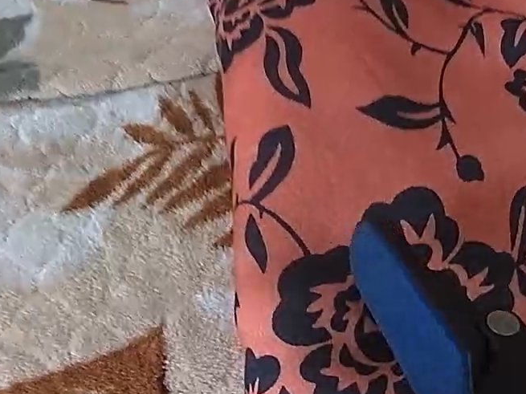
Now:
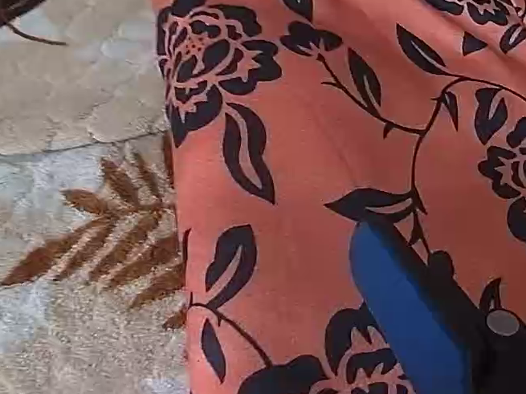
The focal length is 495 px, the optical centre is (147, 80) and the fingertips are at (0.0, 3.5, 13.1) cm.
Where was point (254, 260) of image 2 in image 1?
[293, 157]
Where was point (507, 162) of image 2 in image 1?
out of view
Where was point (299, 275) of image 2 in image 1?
[334, 171]
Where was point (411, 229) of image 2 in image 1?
[440, 134]
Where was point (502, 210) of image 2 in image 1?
out of view
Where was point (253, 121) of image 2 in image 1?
[290, 40]
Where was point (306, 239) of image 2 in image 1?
[341, 138]
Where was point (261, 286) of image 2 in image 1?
[299, 181]
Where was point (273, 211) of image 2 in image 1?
[309, 113]
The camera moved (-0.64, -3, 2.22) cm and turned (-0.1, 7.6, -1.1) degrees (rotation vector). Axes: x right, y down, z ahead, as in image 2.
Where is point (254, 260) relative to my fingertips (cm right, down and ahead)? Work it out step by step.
Match in image 1: (293, 157)
Lens distortion: too large to triangulate
Depth ≈ 14.5 cm
Right of the camera ≈ 3.4 cm
Down from the camera ≈ 5.6 cm
From the fingertips = (right, down, depth) - fingertips = (3.4, 5.6, 14.5) - (0.0, 3.5, 13.1) = (3.4, 2.1, 1.4) cm
Would the fingertips close on that exact spot? no
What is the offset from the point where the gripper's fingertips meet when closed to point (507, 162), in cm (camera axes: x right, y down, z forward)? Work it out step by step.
Match in image 1: out of view, so can't triangulate
Depth ≈ 16.1 cm
Right of the camera ≈ 14.7 cm
Down from the camera ≈ 3.4 cm
From the fingertips = (right, down, depth) - fingertips = (14.7, 3.4, 16.1) - (0.0, 3.5, 13.1) = (14.7, -0.1, 3.0) cm
Would the fingertips close on that exact spot? no
